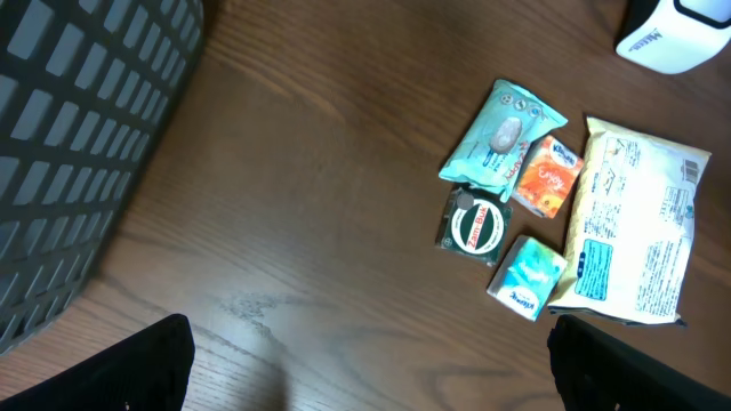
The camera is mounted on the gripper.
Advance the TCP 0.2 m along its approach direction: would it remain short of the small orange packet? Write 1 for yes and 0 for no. 1
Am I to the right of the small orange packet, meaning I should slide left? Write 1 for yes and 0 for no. 0
